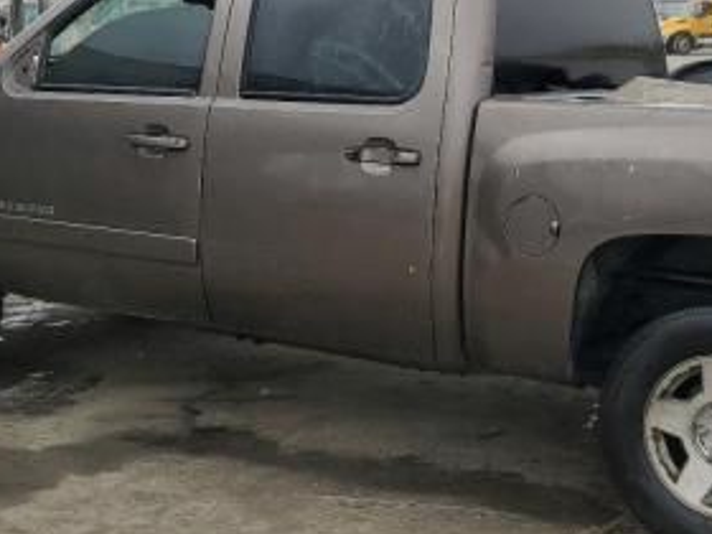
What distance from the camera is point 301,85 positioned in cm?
414

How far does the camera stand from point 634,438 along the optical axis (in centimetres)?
351

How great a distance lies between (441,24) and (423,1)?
0.13m

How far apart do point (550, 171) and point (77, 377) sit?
2835 mm

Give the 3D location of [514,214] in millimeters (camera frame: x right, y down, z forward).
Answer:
(476, -156, 3609)

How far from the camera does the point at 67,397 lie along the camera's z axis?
5.30m

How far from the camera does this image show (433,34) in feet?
12.6

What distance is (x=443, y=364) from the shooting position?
12.8 ft

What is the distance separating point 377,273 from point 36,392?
2.10 m

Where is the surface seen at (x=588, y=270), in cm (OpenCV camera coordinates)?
(69, 1, 357)

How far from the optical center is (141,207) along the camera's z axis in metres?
4.45

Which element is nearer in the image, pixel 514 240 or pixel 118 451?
pixel 514 240

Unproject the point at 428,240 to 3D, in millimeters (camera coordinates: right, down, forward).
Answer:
(227, -83, 3774)

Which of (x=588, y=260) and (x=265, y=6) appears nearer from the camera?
(x=588, y=260)

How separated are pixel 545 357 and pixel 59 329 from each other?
3.43m

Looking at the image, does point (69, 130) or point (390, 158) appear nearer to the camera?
point (390, 158)

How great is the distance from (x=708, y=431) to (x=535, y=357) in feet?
1.86

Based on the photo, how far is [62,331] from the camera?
6.36 m

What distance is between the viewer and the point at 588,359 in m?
3.81

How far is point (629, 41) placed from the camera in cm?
478

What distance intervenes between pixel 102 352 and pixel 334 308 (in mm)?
2262
